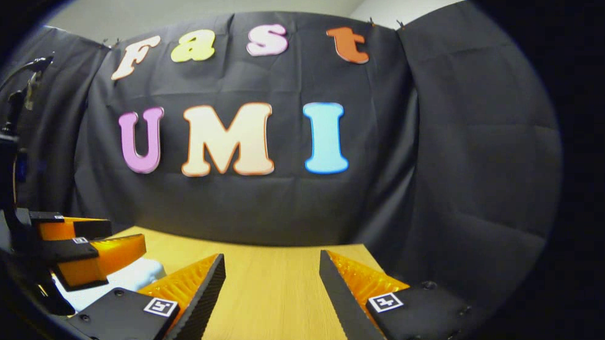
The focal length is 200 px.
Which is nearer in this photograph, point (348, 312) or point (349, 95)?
point (348, 312)

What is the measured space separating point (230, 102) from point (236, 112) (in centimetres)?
6.4

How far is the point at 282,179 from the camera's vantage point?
0.761 m

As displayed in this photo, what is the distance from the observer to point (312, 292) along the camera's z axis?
0.485 metres

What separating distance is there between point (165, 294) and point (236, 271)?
0.599 meters

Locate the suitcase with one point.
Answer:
(125, 281)

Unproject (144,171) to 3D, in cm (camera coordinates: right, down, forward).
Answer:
(-68.0, 0.6, 64.5)

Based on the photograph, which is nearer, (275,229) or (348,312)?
(348,312)

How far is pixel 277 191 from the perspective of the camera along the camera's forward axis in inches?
29.92

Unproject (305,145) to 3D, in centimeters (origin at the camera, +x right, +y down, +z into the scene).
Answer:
(1.5, -11.0, 77.6)

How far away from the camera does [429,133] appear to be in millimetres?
782

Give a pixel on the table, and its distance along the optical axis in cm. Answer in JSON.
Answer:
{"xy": [271, 314], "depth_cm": 37.2}

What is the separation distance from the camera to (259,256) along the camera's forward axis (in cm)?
68.1

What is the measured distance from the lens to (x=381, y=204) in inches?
33.47

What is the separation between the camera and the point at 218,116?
72.0 centimetres

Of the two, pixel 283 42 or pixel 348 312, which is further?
pixel 283 42

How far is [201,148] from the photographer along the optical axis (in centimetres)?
69.7

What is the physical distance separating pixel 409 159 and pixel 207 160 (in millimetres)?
903

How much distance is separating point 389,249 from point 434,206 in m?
0.337
